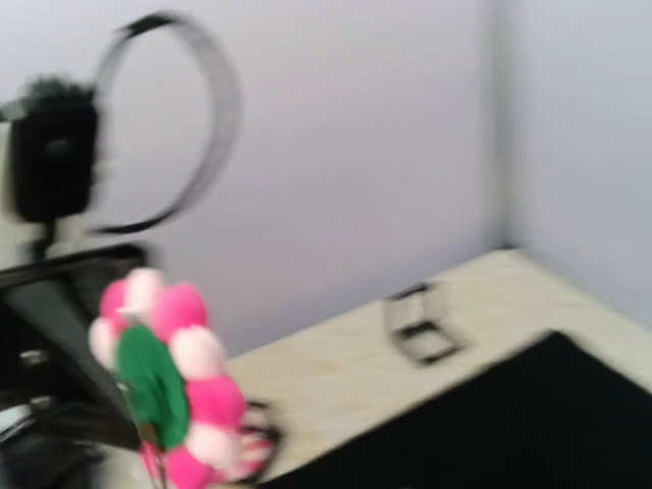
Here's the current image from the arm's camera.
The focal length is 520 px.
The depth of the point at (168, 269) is 704mm.
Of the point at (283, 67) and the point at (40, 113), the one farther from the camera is the point at (283, 67).
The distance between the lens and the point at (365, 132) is 742mm.
